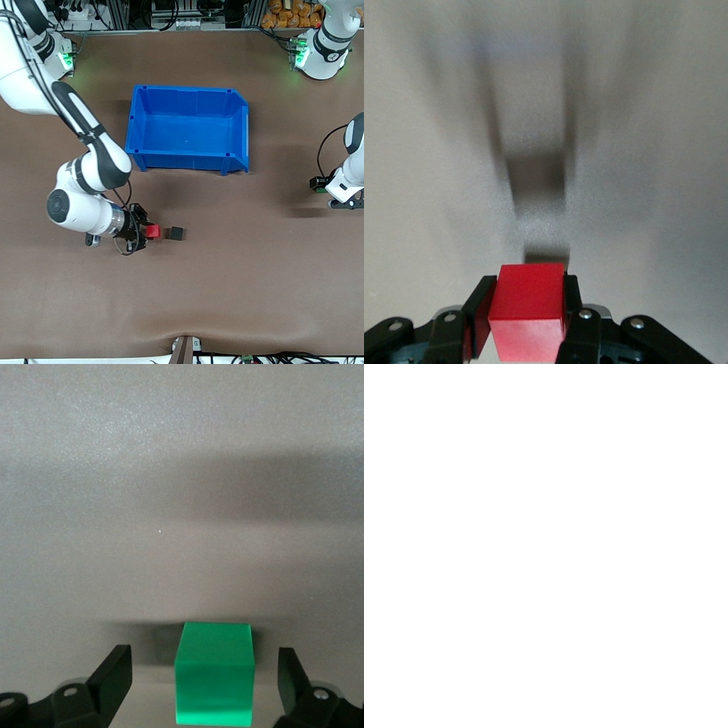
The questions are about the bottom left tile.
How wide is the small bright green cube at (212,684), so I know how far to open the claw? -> About 3.4 centimetres, judging by the image.
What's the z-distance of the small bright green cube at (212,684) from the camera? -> Around 12.8 centimetres.
